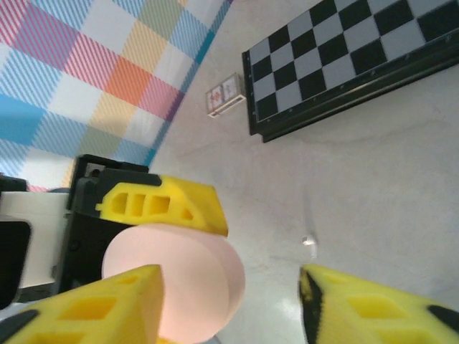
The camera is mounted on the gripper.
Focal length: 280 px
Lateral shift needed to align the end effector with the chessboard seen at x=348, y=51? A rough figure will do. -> right 166 millimetres
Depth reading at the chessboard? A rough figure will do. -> about 389 millimetres
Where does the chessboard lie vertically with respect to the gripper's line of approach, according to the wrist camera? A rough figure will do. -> up 52 millimetres
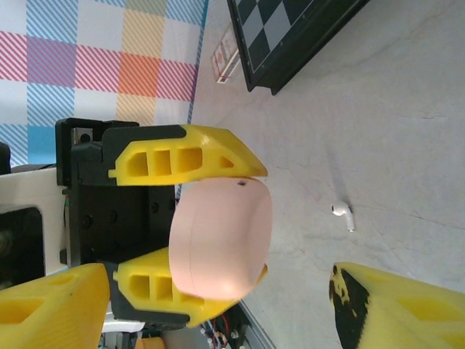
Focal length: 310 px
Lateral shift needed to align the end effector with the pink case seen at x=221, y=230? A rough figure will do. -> right 1 millimetre
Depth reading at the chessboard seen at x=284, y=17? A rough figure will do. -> about 342 millimetres
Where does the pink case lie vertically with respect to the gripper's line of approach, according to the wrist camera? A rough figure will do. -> up 9 millimetres
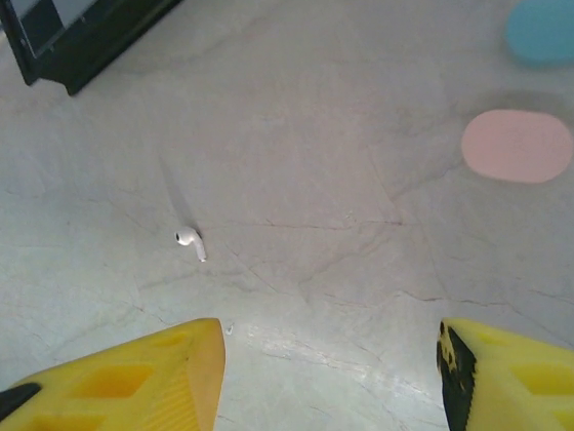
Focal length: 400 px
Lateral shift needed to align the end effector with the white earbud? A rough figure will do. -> left 111 millimetres
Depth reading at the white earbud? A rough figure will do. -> about 322 millimetres
